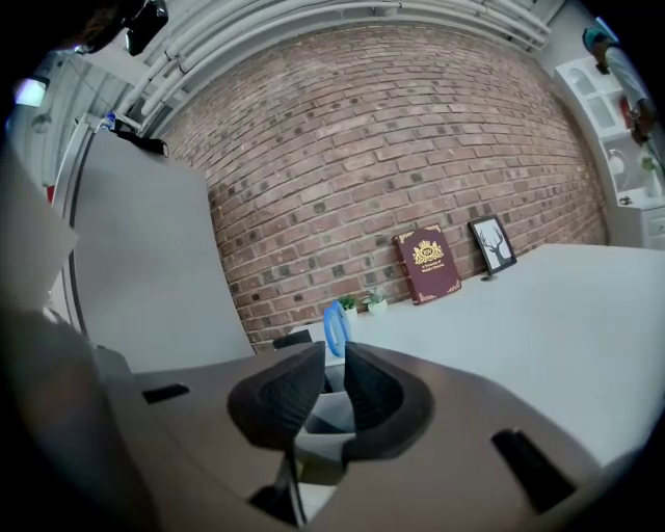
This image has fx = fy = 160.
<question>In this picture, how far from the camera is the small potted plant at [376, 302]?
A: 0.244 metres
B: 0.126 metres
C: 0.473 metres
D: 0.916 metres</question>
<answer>C</answer>
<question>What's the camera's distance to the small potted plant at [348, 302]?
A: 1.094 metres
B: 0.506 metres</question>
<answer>B</answer>
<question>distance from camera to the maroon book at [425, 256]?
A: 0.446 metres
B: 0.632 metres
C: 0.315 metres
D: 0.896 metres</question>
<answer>A</answer>
